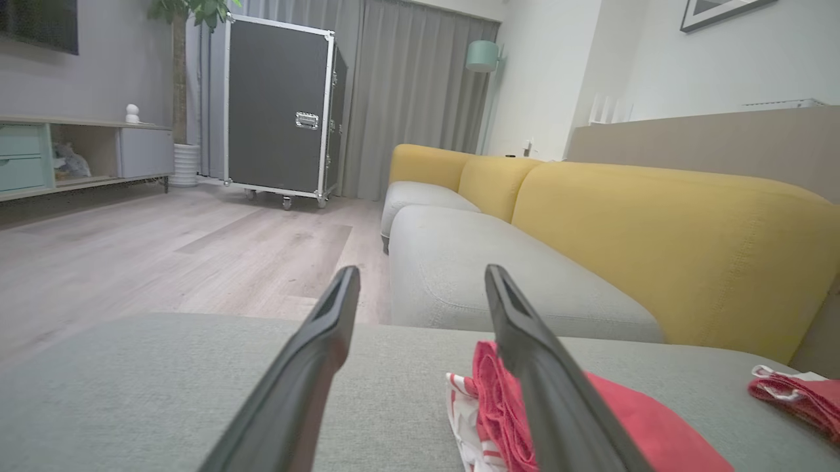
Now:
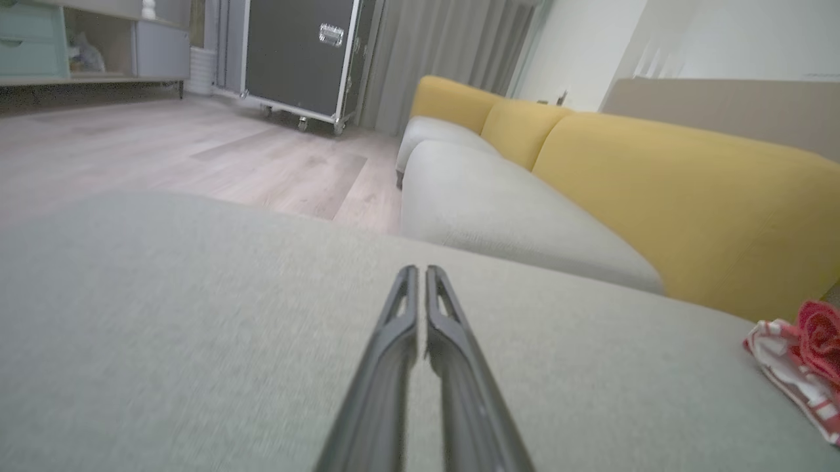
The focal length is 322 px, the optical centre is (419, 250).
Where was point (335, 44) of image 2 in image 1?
[312, 128]
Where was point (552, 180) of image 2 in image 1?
[533, 229]
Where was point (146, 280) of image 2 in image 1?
[125, 436]
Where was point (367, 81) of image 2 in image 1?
[345, 155]
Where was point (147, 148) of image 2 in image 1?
[133, 247]
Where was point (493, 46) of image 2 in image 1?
[458, 110]
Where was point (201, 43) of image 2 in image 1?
[184, 139]
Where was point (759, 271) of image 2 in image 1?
[748, 299]
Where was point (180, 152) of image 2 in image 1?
[166, 247]
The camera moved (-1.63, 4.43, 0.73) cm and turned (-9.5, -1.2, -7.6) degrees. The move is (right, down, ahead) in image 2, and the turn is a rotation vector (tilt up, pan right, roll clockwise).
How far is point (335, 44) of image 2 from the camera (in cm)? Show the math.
Same point in image 1: (312, 128)
Lens distortion: small
Without the rotation = (312, 128) rotated by (9.5, 1.2, 7.6) degrees = (333, 49)
Shift in y = 49 − 44 = 5 px, too small to triangulate
Depth ≈ 214.1 cm
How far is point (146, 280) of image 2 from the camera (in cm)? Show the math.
Same point in image 1: (125, 436)
Lens distortion: too large to triangulate
Depth ≈ 22.7 cm
